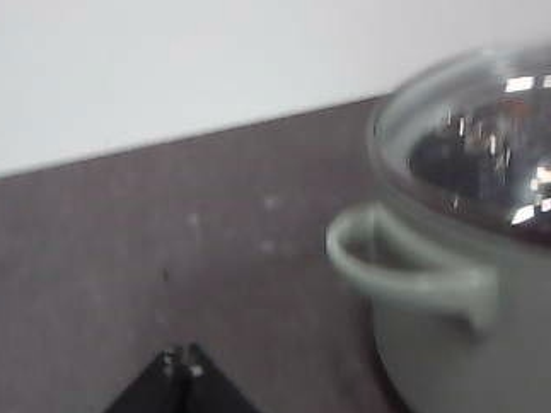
(1) What margin of depth does the surface at x=50, y=345 have over the sage-green steamer near x=545, y=386?
[A] 206 millimeters
[B] 402 millimeters
Solution: A
(2) How far off is the surface at x=207, y=372 from whoever took this picture?
[A] 177 millimeters
[B] 119 millimeters
[C] 80 millimeters
Solution: B
(3) is the surface at x=41, y=19 behind the surface at x=393, y=236 depth-wise
[A] Yes
[B] No
Solution: A
(4) What is the Euclidean distance between the surface at x=50, y=345 and the sage-green steamer near x=545, y=386?
[A] 226 millimeters
[B] 444 millimeters
[C] 317 millimeters
[D] 623 millimeters
Solution: C
(5) Tell me how far into the scene the surface at x=451, y=330 sits, measured from the camera.
[A] 650 millimeters
[B] 142 millimeters
[C] 304 millimeters
Solution: C
(6) depth from camera for the surface at x=150, y=229
[A] 307 millimeters
[B] 624 millimeters
[C] 438 millimeters
Solution: B
(7) I'd like to know the distance between the surface at x=150, y=229 and the surface at x=41, y=19.
[A] 120 millimeters
[B] 178 millimeters
[C] 395 millimeters
[D] 265 millimeters
Solution: D
